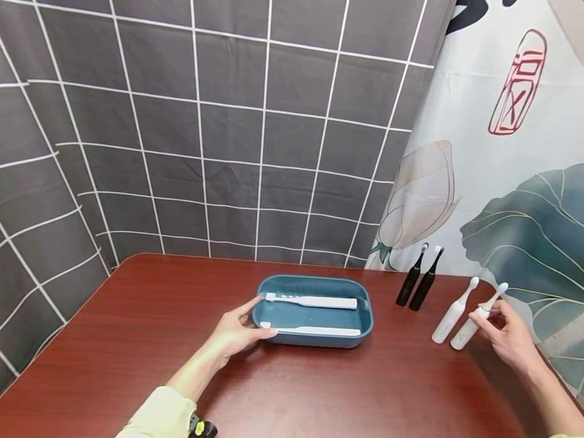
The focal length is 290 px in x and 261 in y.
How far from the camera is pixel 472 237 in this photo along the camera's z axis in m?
0.712

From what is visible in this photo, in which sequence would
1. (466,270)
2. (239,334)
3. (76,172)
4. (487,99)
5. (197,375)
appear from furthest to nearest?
(466,270) → (76,172) → (487,99) → (239,334) → (197,375)

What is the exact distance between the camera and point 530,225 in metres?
0.661

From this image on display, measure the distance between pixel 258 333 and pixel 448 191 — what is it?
0.533 m

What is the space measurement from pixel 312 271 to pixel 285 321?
198mm

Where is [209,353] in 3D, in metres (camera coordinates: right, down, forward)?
(-0.126, 0.229, 0.447)

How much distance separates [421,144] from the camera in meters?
0.582

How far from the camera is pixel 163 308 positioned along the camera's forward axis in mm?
623

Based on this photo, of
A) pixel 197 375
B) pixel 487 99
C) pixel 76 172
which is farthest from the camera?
pixel 76 172

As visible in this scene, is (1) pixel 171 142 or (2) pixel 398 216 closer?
(1) pixel 171 142

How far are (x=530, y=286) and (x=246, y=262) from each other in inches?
27.56

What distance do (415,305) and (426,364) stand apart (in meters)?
0.146

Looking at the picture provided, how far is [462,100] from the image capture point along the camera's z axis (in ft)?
1.760

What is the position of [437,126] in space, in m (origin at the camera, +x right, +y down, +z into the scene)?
(0.296, -0.208, 0.562)

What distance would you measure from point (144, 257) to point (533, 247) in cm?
96.6

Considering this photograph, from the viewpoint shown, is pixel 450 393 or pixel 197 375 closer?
pixel 197 375

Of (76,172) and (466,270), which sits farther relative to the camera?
(466,270)

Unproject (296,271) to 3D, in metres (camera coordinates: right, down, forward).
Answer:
(0.013, 0.161, 0.796)

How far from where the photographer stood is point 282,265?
788mm

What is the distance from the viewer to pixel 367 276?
0.790m

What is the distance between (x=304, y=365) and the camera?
54.6 centimetres

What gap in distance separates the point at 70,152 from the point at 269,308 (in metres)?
0.548

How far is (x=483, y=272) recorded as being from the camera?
0.780 m
